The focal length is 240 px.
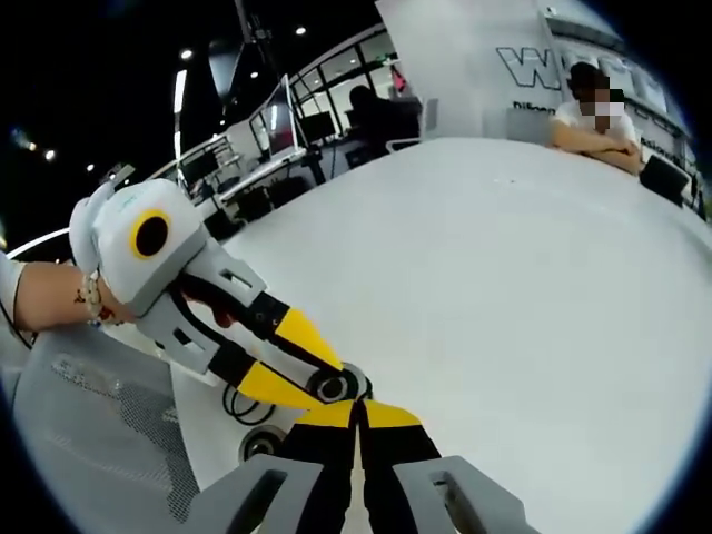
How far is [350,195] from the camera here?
1.539 feet

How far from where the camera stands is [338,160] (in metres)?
1.893

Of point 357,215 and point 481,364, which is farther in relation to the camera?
point 357,215

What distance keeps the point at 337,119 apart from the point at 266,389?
4.278 metres

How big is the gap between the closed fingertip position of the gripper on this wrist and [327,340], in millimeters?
71

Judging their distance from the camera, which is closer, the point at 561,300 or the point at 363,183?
the point at 561,300

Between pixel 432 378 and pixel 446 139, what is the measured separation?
41.13 inches

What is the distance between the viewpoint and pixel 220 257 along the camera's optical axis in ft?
0.469

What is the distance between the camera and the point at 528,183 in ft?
1.074

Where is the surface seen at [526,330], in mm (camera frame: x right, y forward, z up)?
(123, 139, -35)

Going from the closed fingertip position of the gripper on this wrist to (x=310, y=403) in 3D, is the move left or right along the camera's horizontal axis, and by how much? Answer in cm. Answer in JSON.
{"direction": "left", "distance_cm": 3.1}

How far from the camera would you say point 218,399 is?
163 mm

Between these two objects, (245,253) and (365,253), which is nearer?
(365,253)

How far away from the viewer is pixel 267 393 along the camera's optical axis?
0.363 ft

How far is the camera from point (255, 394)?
0.356ft

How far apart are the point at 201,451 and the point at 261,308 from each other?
0.462 feet

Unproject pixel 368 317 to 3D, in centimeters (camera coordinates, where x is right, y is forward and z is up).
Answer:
(0.8, 19.6, -2.9)

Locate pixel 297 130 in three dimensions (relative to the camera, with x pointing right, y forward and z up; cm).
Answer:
(-16.2, 51.5, 40.6)

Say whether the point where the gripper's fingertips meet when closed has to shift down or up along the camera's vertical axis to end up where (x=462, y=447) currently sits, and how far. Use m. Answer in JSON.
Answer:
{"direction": "down", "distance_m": 0.029}

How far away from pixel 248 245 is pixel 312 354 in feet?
1.200

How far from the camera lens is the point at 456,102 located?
1.650m

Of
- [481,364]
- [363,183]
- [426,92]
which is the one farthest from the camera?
[426,92]

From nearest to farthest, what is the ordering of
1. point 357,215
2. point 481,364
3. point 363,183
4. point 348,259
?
point 481,364 < point 348,259 < point 357,215 < point 363,183

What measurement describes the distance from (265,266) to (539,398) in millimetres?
350

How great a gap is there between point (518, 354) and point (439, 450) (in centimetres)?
8.2

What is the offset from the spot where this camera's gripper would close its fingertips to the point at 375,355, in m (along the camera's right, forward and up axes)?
(0.008, 0.040, 0.010)

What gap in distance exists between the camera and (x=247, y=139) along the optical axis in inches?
153.34
